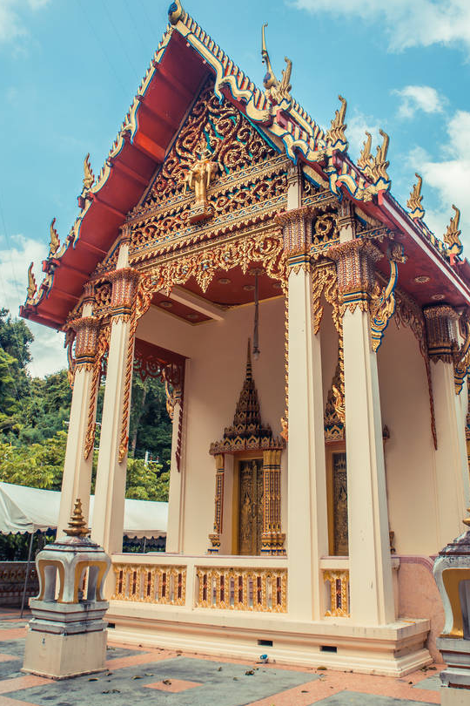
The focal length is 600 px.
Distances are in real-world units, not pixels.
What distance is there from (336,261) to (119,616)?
15.1 ft

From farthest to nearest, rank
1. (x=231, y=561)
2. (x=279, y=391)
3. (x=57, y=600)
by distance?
1. (x=279, y=391)
2. (x=231, y=561)
3. (x=57, y=600)

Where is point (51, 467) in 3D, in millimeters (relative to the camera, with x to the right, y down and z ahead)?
(-4627, 2874, 15669)

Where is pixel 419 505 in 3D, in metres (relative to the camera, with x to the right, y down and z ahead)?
(2.46, 2.01, 8.05)

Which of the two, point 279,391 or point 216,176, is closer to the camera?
point 216,176

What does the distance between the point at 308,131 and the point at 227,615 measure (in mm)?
5118

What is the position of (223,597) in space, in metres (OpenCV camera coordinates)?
(-0.12, 2.52, 6.40)

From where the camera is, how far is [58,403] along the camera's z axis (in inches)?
1150

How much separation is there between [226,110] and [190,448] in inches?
220

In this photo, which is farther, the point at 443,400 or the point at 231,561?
the point at 443,400

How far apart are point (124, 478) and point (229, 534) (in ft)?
8.29

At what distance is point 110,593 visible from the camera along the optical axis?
7.30m

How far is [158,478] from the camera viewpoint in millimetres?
22501

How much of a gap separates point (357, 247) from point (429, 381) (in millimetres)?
2922

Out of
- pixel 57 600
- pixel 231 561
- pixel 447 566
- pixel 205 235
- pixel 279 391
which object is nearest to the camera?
pixel 447 566

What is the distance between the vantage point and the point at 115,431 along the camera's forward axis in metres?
7.78

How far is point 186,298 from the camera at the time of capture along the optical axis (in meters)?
9.79

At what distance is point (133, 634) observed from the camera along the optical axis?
22.4 feet

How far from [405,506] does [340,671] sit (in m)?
3.38

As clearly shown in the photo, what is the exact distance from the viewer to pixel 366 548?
540 cm

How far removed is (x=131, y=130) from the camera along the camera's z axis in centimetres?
795

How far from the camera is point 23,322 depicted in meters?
36.5

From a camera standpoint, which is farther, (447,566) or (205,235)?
(205,235)
